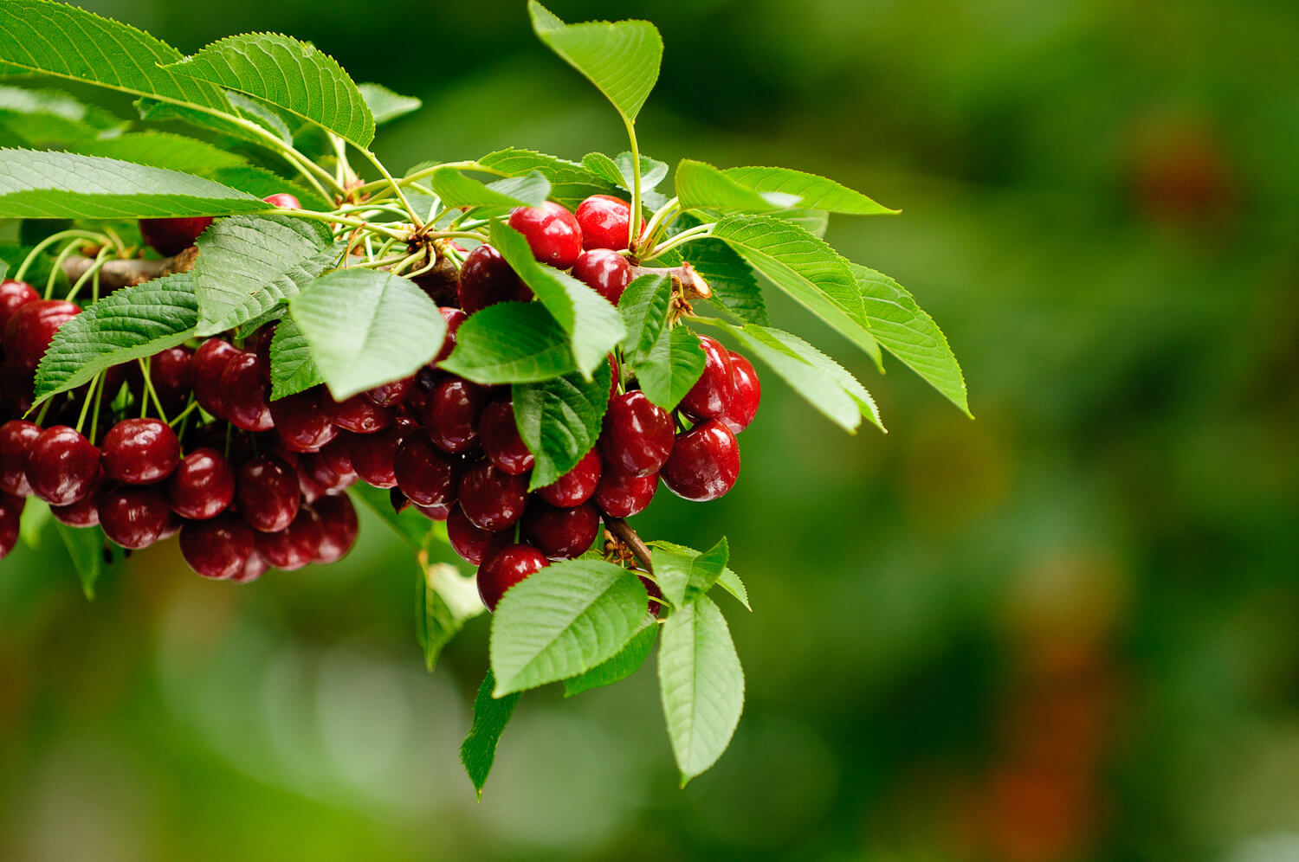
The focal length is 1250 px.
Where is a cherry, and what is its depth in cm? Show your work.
Position in the image: (636, 434)
Edge pixels: (629, 392), (643, 475)
Apparent span = √((643 − 629)² + (475 − 392)²) = 84 px
Real span ≈ 2.5 cm
Depth = focal length × real span / apparent span = 1250 × 2.5 / 84 = 37.2 cm
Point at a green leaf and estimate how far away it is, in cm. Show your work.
Position in the image: (285, 80)
Edge pixels: (199, 51), (373, 119)
Apparent span = √((373 − 199)² + (119 − 51)²) = 187 px
Real span ≈ 5.7 cm
Depth = focal length × real span / apparent span = 1250 × 5.7 / 187 = 38.1 cm
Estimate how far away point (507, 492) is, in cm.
37.6
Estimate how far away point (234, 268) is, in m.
0.358
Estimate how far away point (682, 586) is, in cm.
35.1
